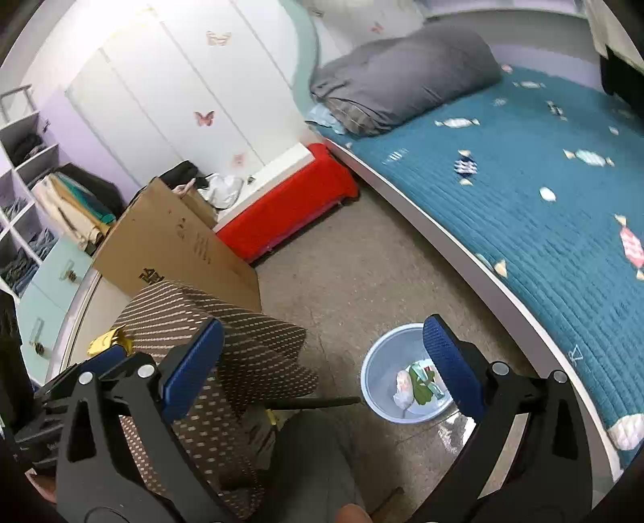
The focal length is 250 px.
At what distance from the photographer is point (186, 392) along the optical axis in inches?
2.65

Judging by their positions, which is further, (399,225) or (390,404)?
(399,225)

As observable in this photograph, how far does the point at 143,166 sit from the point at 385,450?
189.8cm

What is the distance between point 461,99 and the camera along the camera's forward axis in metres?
0.814

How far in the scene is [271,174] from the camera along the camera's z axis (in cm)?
132.8

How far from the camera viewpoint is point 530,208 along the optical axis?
39.0 centimetres

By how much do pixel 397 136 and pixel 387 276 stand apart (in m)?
0.569

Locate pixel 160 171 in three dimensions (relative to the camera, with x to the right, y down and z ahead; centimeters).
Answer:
(-104.9, -48.8, 129.0)

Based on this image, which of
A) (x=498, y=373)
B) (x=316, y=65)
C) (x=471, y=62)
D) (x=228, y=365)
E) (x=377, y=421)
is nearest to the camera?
(x=498, y=373)

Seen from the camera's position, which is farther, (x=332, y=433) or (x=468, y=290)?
(x=468, y=290)

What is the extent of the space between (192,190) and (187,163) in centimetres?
19.8

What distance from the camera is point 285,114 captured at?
53.34 inches

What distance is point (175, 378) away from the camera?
0.210 feet

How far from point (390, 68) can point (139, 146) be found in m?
1.474

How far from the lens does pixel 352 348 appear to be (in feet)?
2.915

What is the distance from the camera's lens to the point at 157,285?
37.5cm

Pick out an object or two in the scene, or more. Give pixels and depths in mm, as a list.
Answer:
- bin (382, 374): 635 mm
- counter (242, 354): 284 mm
- white wad (405, 388): 647 mm

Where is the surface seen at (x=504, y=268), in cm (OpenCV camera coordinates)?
(33.1, 3.8, 36.6)
